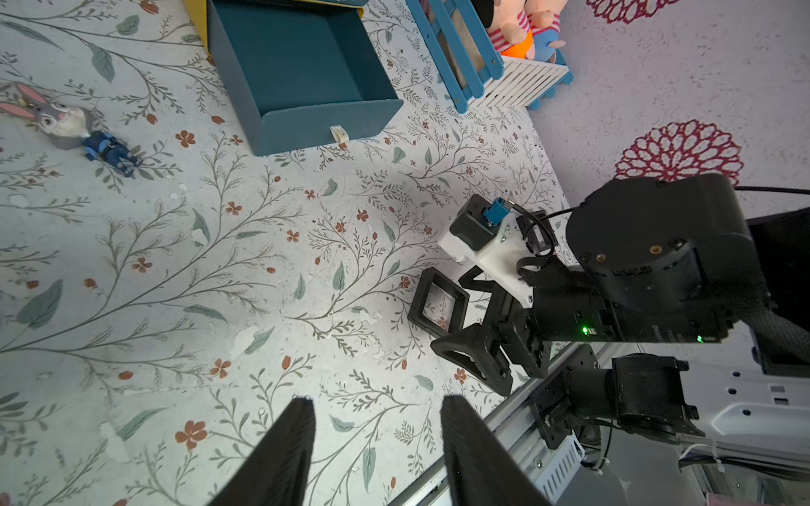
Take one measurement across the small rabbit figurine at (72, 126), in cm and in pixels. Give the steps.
True span ≈ 3.3 cm
Edges: (63, 149), (80, 107)
Span in pixels = √((80 - 63)² + (149 - 107)²) = 45 px
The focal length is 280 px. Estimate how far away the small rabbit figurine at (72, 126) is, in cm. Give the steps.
Depth = focal length · true span / span in pixels = 280 · 3.3 / 45 = 20.5 cm
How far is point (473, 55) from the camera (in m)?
0.50
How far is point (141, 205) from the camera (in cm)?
24.5
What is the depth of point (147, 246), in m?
0.24
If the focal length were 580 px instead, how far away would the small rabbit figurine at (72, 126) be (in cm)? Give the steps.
Depth = focal length · true span / span in pixels = 580 · 3.3 / 45 = 42.5 cm
